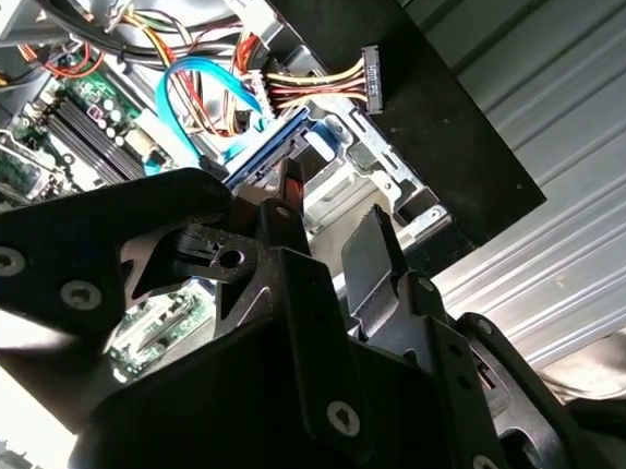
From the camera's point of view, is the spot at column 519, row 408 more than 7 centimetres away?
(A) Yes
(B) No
(A)
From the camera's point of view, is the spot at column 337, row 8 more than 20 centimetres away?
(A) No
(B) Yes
(A)
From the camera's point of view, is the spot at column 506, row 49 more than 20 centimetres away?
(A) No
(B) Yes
(B)
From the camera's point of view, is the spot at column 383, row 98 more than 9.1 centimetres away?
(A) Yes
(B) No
(A)
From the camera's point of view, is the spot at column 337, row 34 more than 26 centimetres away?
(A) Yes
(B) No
(B)
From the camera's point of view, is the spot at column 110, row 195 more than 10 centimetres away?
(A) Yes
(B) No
(B)
